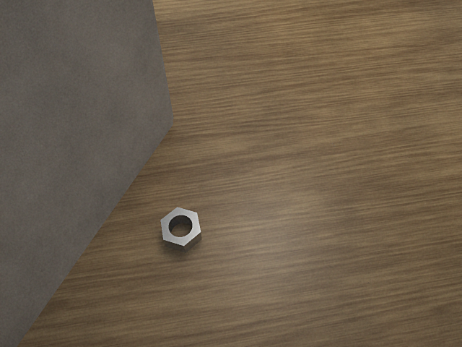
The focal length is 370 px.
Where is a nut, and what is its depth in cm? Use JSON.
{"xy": [178, 219], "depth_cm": 32.6}
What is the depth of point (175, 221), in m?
0.33
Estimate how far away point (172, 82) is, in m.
0.43
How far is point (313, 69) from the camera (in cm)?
44.2
